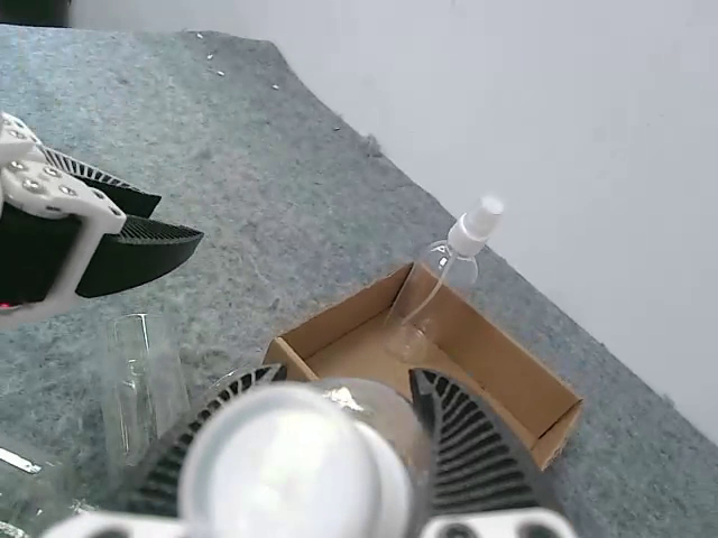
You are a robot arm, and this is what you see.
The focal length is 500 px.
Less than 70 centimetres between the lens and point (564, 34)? yep
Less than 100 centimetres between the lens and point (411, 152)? yep
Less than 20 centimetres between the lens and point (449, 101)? nope
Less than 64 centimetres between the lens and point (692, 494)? yep
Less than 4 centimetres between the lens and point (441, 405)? nope
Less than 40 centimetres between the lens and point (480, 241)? yep
